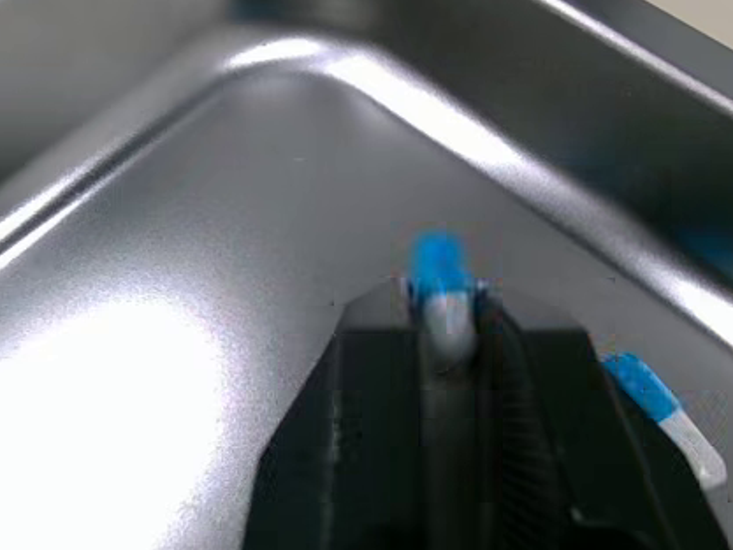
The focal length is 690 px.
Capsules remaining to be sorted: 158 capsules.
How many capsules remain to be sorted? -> There are 158 capsules remaining to be sorted.
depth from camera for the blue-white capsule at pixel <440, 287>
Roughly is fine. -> 4 inches.
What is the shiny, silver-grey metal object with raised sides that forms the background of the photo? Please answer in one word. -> Tray
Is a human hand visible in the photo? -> No, none is visible.
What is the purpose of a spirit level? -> A spirit level is used to check whether a surface is perfectly horizontal or vertical.
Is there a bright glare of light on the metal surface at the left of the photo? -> Yes, there is.
